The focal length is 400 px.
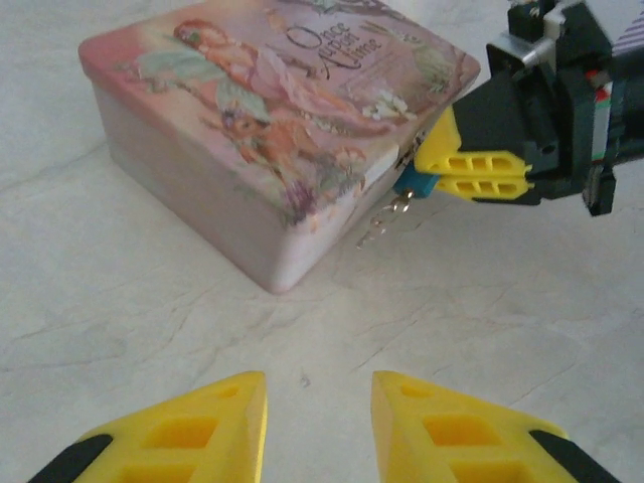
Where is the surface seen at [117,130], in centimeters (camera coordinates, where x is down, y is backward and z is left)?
(-7.2, -25.2, 12.8)

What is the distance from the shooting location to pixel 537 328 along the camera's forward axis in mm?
293

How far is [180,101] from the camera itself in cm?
21.8

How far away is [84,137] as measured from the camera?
297 mm

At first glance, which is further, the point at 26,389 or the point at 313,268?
the point at 313,268

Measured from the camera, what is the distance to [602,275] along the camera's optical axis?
1.118 feet

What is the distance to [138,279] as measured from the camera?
0.806ft

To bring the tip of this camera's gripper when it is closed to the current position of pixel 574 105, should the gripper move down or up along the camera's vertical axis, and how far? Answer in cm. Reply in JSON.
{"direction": "up", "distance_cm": 9.6}

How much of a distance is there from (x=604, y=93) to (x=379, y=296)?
0.17 meters

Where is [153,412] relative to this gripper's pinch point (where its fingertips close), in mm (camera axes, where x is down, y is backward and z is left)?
(-4, 21, 30)

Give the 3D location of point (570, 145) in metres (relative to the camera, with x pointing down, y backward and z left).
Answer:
(-0.048, -0.192, -0.125)

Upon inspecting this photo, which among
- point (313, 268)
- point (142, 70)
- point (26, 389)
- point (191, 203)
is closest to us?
point (26, 389)

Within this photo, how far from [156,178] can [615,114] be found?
10.22 inches

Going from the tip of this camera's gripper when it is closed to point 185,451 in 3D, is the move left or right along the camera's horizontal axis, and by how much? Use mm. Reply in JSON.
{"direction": "left", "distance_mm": 21}

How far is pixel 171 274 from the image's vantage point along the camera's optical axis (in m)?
0.25

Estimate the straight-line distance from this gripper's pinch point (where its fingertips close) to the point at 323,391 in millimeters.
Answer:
150

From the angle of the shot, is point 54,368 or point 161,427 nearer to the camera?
point 161,427

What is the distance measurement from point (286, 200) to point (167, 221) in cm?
11.6

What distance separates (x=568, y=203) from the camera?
1.263 ft

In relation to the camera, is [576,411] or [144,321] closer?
[144,321]

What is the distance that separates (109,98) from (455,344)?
0.27 meters

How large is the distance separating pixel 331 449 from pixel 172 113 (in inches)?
8.00

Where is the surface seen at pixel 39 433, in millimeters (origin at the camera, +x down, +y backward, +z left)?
(93, -191, 135)

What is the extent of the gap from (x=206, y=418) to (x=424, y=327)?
224 mm

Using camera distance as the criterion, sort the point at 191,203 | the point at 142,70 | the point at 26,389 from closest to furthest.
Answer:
the point at 26,389
the point at 142,70
the point at 191,203

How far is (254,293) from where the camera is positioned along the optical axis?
25.8cm

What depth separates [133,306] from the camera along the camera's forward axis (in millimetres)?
235
